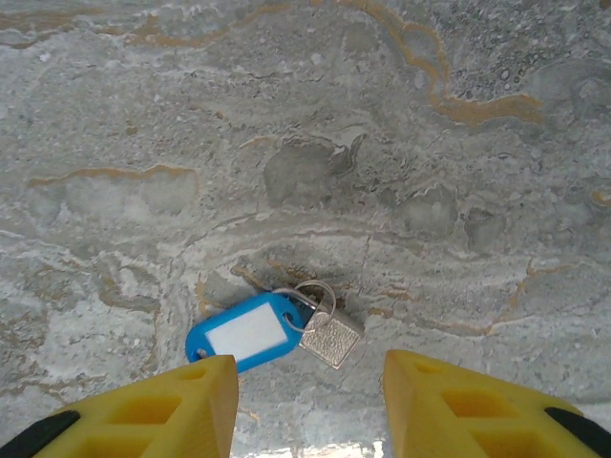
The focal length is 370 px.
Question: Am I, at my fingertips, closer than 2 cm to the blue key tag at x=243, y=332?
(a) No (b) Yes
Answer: a

